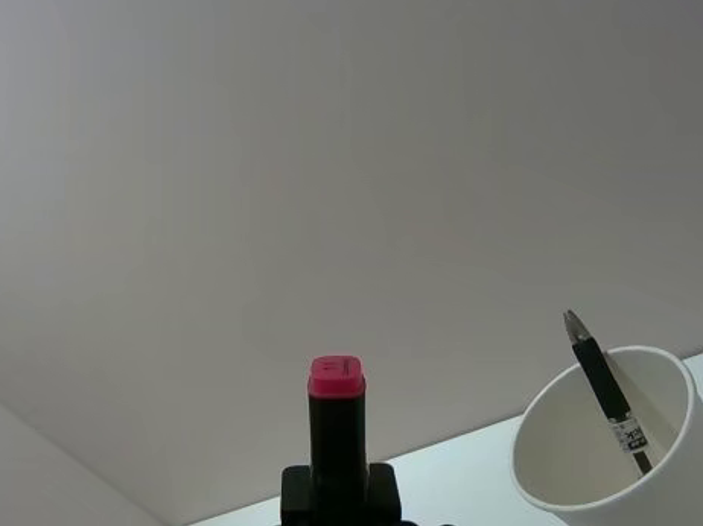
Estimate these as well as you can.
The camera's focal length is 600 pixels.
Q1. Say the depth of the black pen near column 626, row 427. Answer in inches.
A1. Around 11.0 in

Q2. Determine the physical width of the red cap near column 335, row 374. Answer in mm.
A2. Around 13 mm

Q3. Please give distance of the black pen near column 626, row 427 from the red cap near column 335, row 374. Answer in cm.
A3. Around 19.3 cm

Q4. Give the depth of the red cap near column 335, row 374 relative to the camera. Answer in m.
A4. Around 0.151 m

